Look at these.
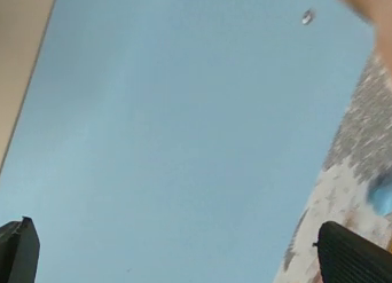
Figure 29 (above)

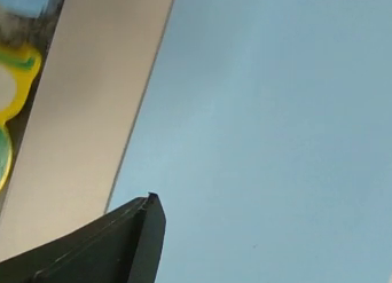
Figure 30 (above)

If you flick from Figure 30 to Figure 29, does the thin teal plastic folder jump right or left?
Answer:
left
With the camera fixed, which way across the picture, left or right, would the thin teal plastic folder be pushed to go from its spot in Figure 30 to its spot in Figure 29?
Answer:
left
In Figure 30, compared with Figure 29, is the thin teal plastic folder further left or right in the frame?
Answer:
right
